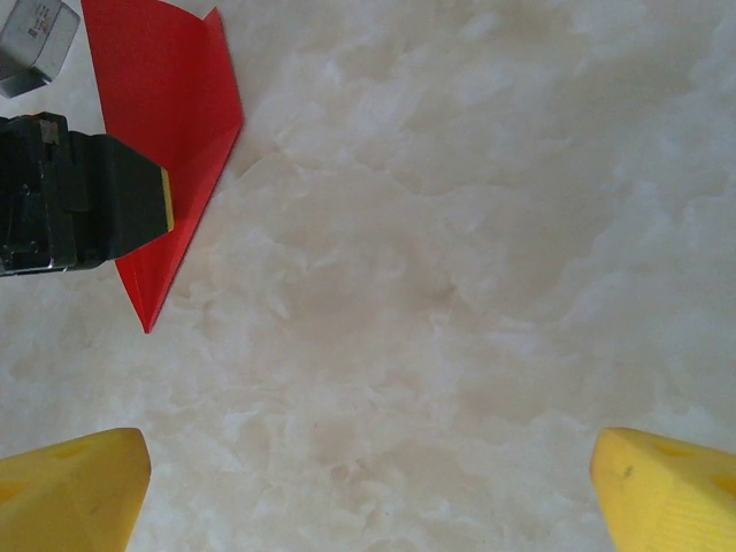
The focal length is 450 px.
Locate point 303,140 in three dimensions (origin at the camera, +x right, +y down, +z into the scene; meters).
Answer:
(-0.036, -0.077, 0.247)

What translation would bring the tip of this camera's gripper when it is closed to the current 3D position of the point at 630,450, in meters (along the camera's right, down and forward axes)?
(0.047, -0.005, -0.012)

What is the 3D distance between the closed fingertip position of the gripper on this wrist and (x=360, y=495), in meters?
0.117

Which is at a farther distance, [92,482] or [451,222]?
[451,222]

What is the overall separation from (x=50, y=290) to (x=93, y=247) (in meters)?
0.143

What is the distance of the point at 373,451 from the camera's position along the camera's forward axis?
197mm

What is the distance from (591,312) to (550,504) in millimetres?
73

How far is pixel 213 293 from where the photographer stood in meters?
0.253

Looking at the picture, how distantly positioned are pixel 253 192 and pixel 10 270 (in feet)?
0.387

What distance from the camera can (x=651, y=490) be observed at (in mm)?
76

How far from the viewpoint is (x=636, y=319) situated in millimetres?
165

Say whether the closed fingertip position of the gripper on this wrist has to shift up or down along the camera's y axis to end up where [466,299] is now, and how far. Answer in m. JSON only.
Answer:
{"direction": "up", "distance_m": 0.027}

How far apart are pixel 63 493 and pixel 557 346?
0.524 feet

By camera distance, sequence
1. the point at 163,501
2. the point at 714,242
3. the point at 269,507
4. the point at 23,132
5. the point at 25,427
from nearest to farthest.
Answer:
1. the point at 714,242
2. the point at 23,132
3. the point at 269,507
4. the point at 163,501
5. the point at 25,427

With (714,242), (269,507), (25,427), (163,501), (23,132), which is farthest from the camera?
(25,427)

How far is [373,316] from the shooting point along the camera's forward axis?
209 millimetres

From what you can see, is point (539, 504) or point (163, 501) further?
point (163, 501)

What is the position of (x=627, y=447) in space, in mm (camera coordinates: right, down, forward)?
(47, 31, 82)

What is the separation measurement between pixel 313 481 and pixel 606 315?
14.4 centimetres

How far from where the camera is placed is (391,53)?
9.20 inches

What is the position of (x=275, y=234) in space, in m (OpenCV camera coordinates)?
(-0.050, -0.025, 0.243)

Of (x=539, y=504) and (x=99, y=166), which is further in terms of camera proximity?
(x=99, y=166)

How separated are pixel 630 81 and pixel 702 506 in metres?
0.173

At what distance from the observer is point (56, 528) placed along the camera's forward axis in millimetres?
68

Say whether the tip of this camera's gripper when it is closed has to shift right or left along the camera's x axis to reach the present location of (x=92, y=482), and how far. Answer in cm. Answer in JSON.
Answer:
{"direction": "left", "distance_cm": 4.8}

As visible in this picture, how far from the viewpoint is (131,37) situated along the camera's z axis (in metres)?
0.257

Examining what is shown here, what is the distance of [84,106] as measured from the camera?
34.7 centimetres
